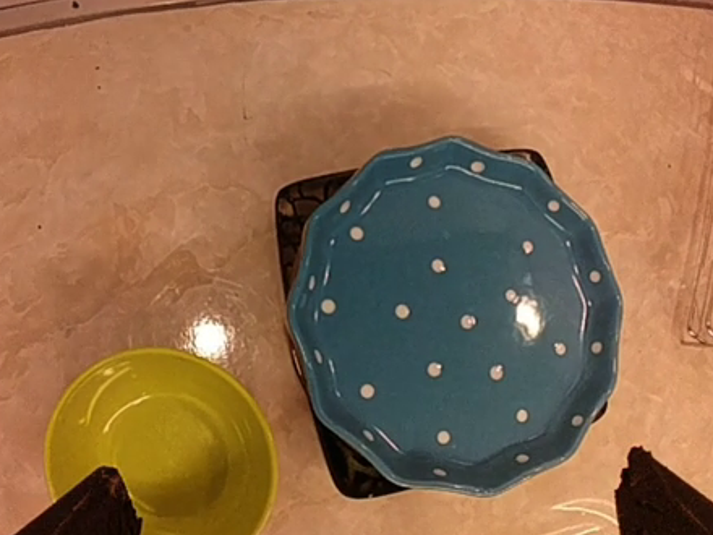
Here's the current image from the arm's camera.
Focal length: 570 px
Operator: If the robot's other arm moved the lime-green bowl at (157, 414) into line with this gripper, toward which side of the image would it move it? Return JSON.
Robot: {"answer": "right"}
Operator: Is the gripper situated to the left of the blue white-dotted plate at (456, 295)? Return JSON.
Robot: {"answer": true}
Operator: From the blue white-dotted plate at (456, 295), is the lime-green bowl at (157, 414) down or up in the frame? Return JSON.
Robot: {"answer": "down"}
